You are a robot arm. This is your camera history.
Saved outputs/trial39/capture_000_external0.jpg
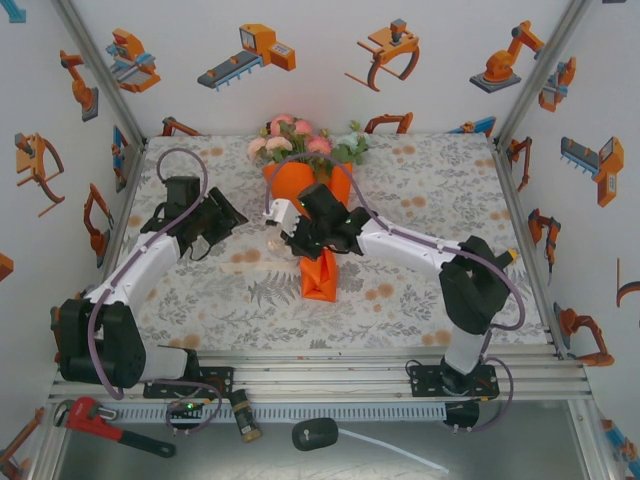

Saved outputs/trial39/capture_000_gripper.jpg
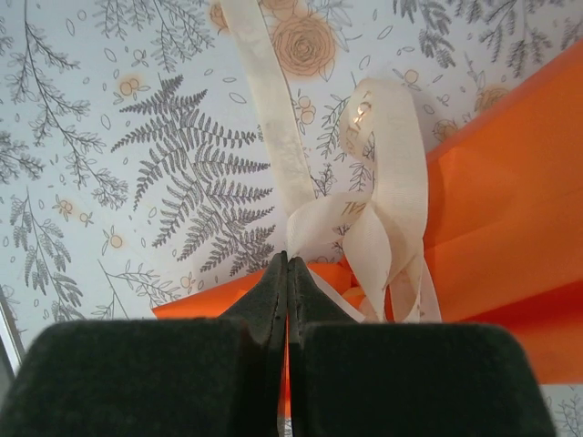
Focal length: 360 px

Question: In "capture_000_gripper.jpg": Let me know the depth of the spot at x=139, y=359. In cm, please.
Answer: That's 3.2 centimetres.

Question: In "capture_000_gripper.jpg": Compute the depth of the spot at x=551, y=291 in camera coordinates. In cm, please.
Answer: About 18.6 centimetres.

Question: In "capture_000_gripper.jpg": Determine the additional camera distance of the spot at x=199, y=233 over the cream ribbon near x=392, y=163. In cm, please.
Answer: The spot at x=199, y=233 is farther by 7.0 centimetres.

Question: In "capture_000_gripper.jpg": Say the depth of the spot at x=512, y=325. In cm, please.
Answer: Roughly 19.6 centimetres from the viewpoint.

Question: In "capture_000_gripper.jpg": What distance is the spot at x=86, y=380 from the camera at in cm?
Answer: The depth is 3.1 centimetres.

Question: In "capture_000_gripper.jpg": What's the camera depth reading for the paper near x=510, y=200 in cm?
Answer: It's 18.3 centimetres away.

